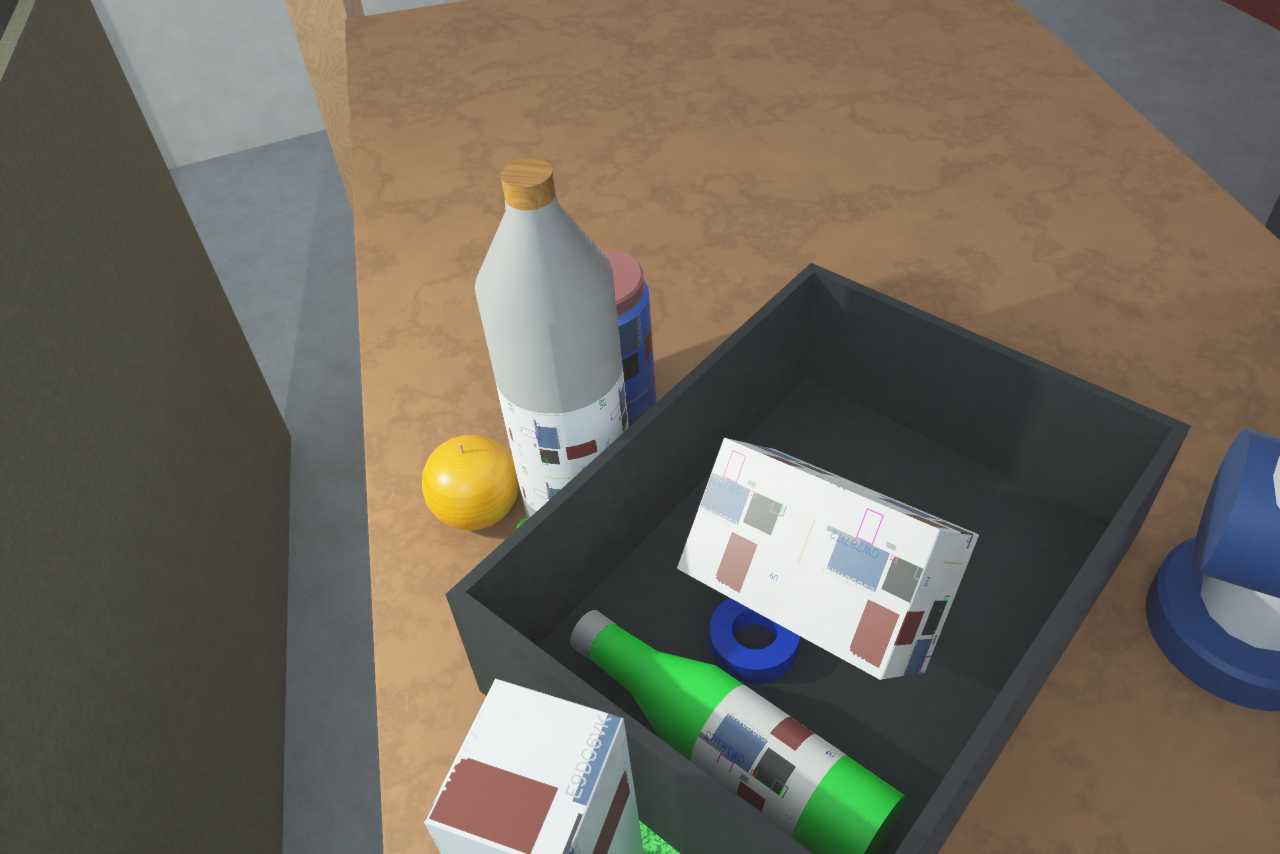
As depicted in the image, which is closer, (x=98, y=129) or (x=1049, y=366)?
(x=1049, y=366)

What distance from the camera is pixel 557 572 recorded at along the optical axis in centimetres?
70.3

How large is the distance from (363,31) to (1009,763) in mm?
1249

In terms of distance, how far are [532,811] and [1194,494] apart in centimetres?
59.5

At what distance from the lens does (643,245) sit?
41.20 inches

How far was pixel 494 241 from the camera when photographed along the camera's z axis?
620 mm

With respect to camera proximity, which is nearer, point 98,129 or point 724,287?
point 724,287

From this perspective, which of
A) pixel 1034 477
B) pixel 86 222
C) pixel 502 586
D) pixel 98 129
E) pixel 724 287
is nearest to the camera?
pixel 502 586

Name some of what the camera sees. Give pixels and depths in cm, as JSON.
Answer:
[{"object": "box", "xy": [827, 558], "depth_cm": 63.3}]

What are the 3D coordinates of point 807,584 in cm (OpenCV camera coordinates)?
(10.5, 9.9, 63.9)

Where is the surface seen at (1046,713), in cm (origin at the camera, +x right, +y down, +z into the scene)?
(26.9, 18.9, 67.4)

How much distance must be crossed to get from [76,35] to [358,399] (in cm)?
90.2

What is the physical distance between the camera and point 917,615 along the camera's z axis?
610 mm

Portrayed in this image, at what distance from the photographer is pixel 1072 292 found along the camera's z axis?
0.957 metres

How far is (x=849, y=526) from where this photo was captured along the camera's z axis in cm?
62.7

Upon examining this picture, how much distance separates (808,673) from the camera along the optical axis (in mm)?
701

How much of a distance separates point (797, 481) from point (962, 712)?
0.192m

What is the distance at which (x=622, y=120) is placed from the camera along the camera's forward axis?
3.990 feet
